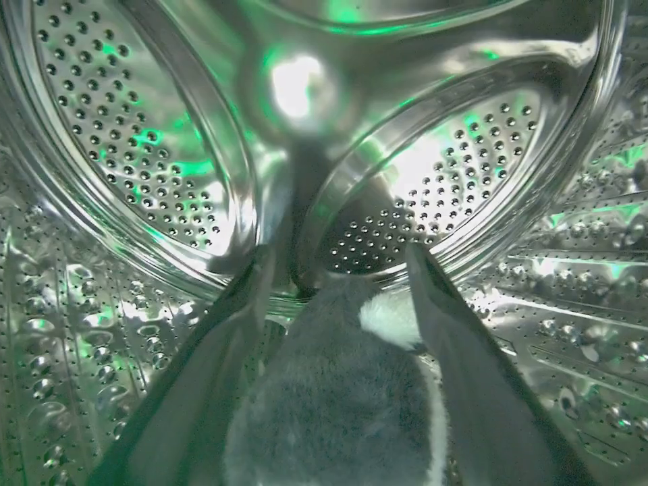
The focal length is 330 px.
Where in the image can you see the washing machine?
[121,136]

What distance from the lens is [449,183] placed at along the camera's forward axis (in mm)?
340

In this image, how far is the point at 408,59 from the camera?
27.0 centimetres

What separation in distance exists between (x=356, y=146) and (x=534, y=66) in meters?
0.172

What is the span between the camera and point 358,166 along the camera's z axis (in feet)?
1.076

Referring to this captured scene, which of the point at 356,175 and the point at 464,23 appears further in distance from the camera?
the point at 356,175

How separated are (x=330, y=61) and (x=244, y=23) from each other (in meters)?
0.072

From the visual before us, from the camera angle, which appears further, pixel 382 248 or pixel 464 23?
pixel 382 248

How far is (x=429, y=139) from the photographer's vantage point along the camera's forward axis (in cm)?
31.6

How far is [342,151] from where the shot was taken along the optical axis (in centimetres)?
31.6

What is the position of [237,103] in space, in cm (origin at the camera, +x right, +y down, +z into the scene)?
(-7.8, -12.4, 29.7)

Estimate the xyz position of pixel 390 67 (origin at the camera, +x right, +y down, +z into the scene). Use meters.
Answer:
(0.056, -0.150, 0.274)

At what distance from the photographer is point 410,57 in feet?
0.880

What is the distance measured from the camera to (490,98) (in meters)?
0.293

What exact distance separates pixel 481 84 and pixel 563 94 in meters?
0.077

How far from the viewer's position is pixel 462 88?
28.7 cm

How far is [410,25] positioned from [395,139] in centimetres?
9.7

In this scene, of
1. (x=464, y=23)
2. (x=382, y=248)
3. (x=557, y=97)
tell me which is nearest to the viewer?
(x=464, y=23)
